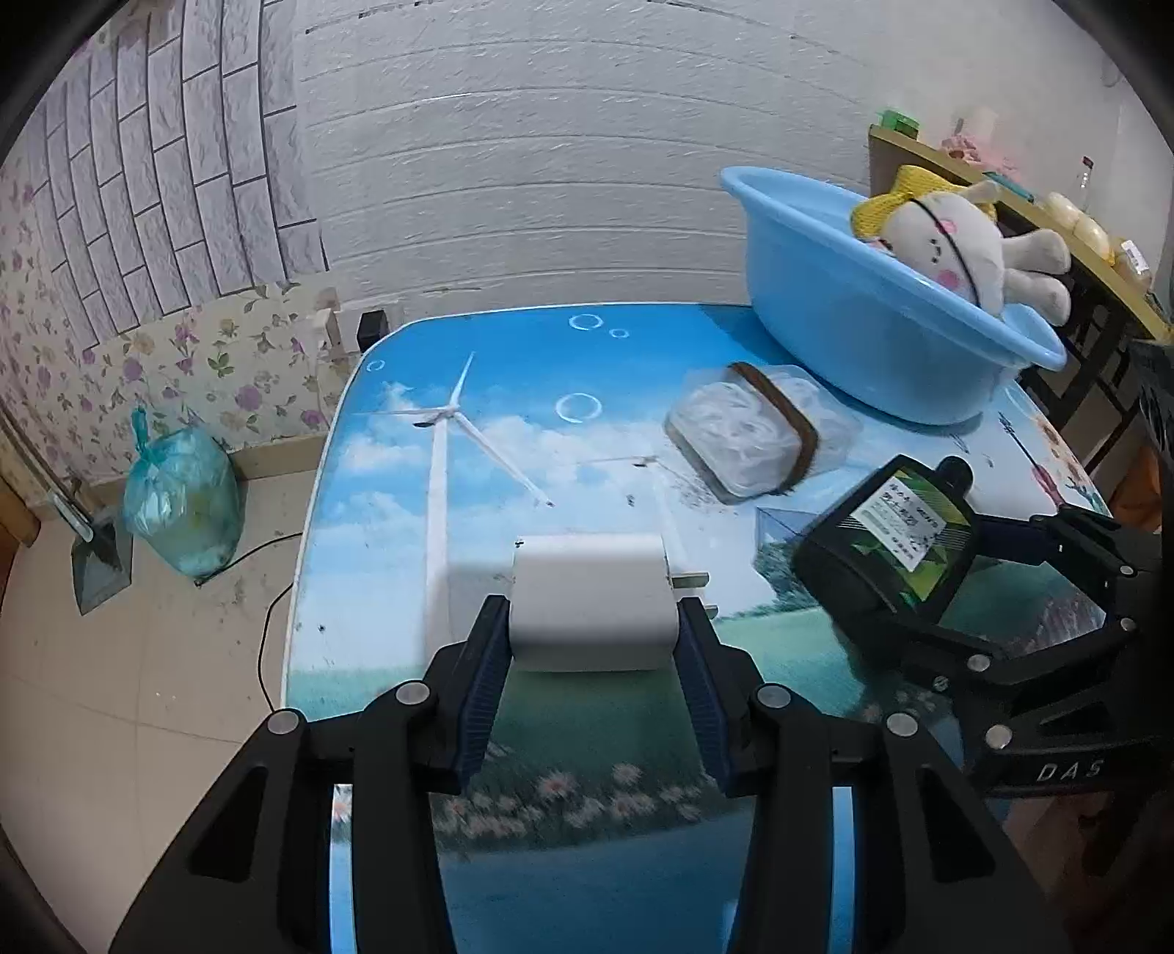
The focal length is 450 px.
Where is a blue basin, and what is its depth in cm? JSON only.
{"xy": [866, 323], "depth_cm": 17.7}
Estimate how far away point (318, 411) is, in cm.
76.2
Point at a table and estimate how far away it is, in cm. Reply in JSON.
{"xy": [412, 514], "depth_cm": 16.6}
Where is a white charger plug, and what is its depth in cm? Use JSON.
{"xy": [591, 602], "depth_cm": 11.5}
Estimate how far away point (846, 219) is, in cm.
28.5
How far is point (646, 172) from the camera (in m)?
0.54
